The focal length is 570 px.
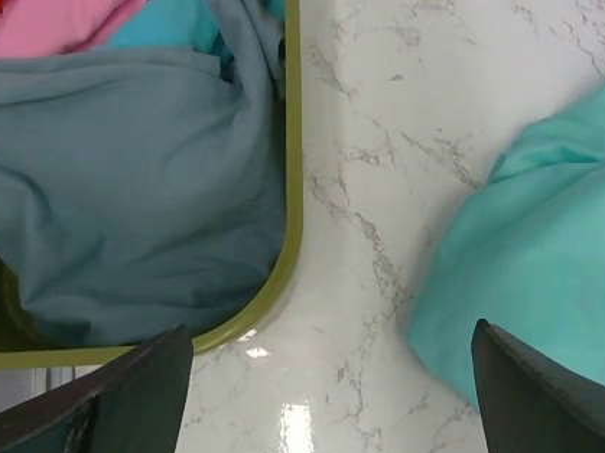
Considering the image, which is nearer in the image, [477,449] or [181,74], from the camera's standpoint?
[181,74]

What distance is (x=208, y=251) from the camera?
1.350 ft

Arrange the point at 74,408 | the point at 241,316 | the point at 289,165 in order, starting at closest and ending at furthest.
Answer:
the point at 74,408, the point at 241,316, the point at 289,165

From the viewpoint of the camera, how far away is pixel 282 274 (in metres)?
0.30

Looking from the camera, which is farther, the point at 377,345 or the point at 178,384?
the point at 377,345

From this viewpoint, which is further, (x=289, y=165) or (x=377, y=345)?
(x=377, y=345)

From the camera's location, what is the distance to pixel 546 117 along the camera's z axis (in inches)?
18.67

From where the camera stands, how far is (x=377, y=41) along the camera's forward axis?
0.52 m

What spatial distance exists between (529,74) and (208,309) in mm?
346

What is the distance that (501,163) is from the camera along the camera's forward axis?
45.5cm

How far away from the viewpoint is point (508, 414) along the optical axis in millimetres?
115

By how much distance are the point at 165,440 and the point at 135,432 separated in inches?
0.81

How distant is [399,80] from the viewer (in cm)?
51.0

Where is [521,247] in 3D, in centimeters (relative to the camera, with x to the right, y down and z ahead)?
(15.7, 1.5, 39.7)

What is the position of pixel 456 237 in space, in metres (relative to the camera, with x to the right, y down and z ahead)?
(0.121, 0.009, 0.437)

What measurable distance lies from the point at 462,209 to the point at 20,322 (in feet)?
1.18

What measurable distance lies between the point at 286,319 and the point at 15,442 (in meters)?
0.39

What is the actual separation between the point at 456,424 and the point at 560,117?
0.27 metres

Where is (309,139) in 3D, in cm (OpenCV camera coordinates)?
(0.7, -7.6, 50.2)

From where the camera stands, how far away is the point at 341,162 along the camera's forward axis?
0.49 metres

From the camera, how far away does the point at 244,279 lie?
411mm

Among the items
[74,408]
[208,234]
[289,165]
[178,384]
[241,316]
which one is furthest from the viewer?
[208,234]

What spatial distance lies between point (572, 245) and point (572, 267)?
1.6 cm
